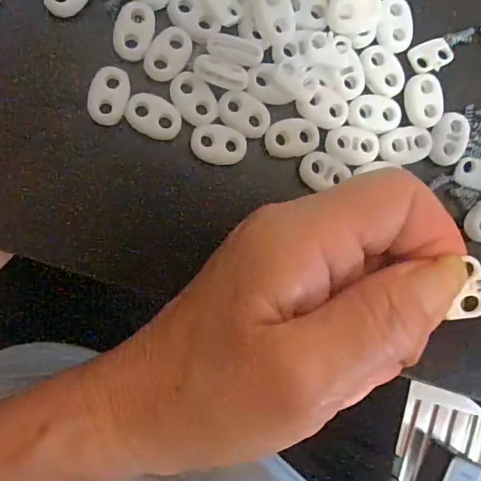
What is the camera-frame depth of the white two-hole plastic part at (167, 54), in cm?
18.5
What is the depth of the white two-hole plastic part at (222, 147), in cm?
19.0
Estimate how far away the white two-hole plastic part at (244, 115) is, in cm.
18.9
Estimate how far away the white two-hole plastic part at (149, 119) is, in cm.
18.3
